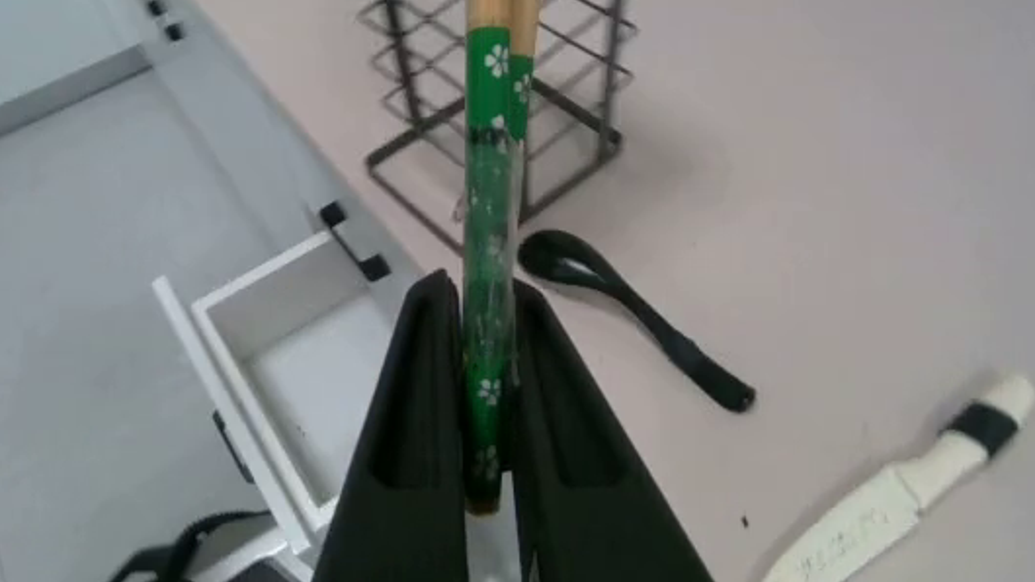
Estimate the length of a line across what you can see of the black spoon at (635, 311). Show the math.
True size ≈ 16.2 cm
Opposite edges: (528, 237), (755, 394)
Size in the image = sqrt((755 - 528)^2 + (394 - 237)^2) = 276 px
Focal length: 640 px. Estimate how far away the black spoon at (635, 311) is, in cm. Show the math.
Depth = focal length * true size / size in the image = 640 * 16.2 / 276 = 37.6 cm
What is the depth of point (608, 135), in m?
0.462
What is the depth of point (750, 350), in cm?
37.7
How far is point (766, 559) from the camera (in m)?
0.318
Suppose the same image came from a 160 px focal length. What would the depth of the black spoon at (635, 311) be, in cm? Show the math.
Depth = focal length * true size / size in the image = 160 * 16.2 / 276 = 9.4 cm
